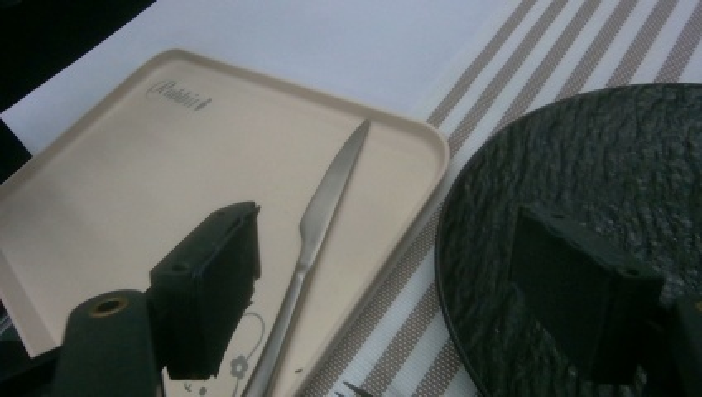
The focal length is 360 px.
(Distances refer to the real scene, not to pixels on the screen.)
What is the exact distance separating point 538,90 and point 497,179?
96 millimetres

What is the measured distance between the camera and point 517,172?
7.89 inches

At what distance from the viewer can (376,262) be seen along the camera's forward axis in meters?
0.21

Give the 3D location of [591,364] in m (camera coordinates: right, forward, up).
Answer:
(0.046, 0.068, -0.032)

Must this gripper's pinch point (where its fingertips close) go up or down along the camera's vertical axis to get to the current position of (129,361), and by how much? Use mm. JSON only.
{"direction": "down", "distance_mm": 17}

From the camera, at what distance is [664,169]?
18.3 cm

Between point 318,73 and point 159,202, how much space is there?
0.18 metres

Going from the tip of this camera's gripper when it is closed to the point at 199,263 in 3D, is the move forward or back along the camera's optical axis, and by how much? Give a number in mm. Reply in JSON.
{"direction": "back", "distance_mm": 45}

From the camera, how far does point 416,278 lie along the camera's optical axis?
199 mm

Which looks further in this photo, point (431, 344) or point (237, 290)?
point (431, 344)

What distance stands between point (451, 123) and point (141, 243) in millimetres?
245

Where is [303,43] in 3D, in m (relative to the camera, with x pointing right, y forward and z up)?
(-0.047, 0.364, 0.157)

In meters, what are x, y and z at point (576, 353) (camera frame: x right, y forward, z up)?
(0.045, 0.072, -0.031)

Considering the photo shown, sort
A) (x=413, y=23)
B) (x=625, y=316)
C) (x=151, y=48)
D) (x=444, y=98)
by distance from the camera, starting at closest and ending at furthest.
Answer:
(x=625, y=316), (x=444, y=98), (x=413, y=23), (x=151, y=48)

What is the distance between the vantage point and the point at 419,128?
24.6 centimetres

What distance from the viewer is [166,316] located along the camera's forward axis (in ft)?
0.22

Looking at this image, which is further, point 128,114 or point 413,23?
point 128,114

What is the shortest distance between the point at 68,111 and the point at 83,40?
0.938 ft

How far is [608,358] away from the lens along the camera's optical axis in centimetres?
6.7

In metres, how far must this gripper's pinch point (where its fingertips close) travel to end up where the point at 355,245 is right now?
0.11

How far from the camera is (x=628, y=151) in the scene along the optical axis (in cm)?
19.2

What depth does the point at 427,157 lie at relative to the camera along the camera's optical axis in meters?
0.24

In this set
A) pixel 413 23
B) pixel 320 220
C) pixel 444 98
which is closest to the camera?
pixel 320 220

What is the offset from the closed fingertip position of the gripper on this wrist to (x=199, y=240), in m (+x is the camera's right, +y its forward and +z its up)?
(-0.041, -0.036, -0.002)

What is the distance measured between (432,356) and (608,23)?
27.2 cm

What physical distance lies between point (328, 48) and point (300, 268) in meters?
0.23
